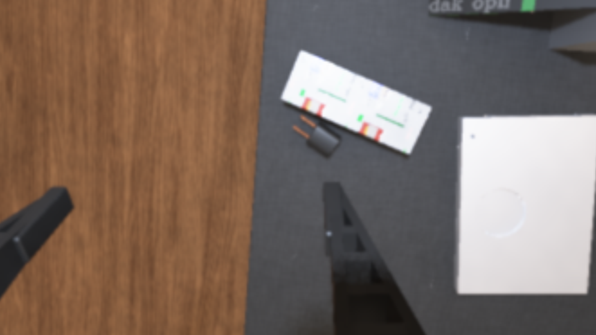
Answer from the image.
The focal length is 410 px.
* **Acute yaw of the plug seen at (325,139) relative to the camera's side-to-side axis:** 34°
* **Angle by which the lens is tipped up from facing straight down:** 13°
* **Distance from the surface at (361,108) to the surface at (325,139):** 0.048m
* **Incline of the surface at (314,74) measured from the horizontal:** 0°
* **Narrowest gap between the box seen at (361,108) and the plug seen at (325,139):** 0.008m
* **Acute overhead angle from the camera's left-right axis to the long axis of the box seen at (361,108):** 23°
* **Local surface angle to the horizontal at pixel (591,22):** 90°
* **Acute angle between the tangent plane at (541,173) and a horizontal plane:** 0°
